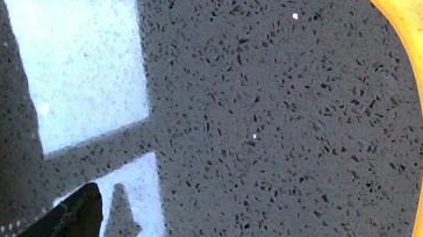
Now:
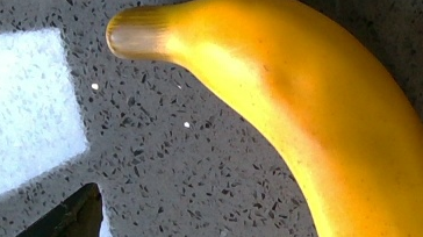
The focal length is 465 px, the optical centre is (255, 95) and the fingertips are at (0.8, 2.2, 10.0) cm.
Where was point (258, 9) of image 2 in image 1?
out of view
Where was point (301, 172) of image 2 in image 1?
[419, 42]
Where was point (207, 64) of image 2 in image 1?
out of view
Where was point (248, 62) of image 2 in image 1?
out of view
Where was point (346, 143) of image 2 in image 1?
out of view
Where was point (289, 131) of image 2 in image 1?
out of view
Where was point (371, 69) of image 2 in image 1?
out of view
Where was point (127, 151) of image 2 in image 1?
[232, 39]
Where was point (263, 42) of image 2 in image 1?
out of view
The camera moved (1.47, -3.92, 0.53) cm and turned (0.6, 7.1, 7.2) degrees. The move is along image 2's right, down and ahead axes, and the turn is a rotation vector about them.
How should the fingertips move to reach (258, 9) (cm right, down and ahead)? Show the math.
Match in image 1: out of view, so can't triangulate
Estimated depth ≈ 12.8 cm
Right of the camera = (x − centre x) × depth / focal length = (258 − 255) × 12.8 / 465 = 0.1 cm
Down from the camera = (y − centre y) × depth / focal length = (9 − 95) × 12.8 / 465 = -2.4 cm
From the fingertips = (right, down, depth) − fingertips = (0.1, -2.4, 12.8) − (0.8, 2.2, 10.0) = (-0.7, -4.6, 2.8) cm
Between the fingers? no
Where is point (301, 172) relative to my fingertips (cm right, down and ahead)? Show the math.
Match in image 1: (419, 42)
Lens distortion: small
With the camera's turn undone = (419, 42) rotated by (-0.6, -7.1, -7.2) degrees = (349, 33)
Parallax in y = 33 − 172 = -139 px
Pixels from centre = 33 − 95 = -62 px
Depth = (focal length × move down − pixels from centre × move ahead) / parallax = (465 × (-3.92) − (-62) × 0.53) / (-139) = (-1822.8 − (-32.86)) / (-139) = -1789.94 / (-139) = 12.9 cm
Right of the camera = (x − centre x) × depth / focal length = (301 − 255) × 12.9 / 465 = 1.3 cm
Down from the camera = (y − centre y) × depth / focal length = (172 − 95) × 12.9 / 465 = 2.1 cm
From the fingertips = (right, down, depth) − fingertips = (1.3, 2.1, 12.9) − (0.8, 2.2, 10.0) = (0.5, -0.1, 2.9) cm
Between the fingers? no
